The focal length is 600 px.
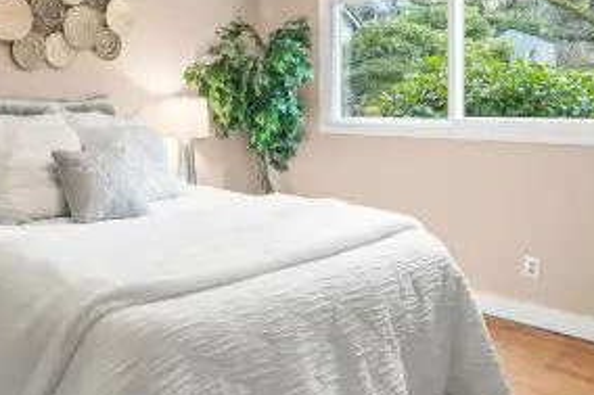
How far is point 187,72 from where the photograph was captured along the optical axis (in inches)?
145

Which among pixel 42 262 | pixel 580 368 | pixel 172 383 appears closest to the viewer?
pixel 172 383

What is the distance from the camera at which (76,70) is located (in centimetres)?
304

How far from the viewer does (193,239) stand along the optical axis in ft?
6.24

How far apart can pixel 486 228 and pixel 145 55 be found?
7.06 ft

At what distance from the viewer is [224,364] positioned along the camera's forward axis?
4.64 feet

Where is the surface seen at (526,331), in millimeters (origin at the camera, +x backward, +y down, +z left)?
(-3458, 636, -1105)

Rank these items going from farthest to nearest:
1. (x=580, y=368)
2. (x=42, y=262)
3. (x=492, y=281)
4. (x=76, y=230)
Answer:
(x=492, y=281)
(x=580, y=368)
(x=76, y=230)
(x=42, y=262)

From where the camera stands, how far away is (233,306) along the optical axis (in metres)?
1.49

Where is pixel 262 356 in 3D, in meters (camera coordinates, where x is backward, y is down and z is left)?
(-1.50, 0.36, 0.10)

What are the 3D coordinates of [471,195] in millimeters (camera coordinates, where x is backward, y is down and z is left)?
(-3609, -42, -927)

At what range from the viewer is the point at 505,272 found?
3.57 m

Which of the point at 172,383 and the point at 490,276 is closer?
the point at 172,383

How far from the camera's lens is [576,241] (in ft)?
10.9

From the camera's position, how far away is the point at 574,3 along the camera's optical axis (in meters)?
3.24

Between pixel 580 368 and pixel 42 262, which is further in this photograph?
pixel 580 368

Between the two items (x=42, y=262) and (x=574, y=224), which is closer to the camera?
(x=42, y=262)

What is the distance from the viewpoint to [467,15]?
140 inches

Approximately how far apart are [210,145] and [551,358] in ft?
7.15

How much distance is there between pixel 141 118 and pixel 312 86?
4.31ft

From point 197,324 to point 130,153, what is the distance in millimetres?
1352

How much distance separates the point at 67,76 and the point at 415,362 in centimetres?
218

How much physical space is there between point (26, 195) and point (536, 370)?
2302 mm
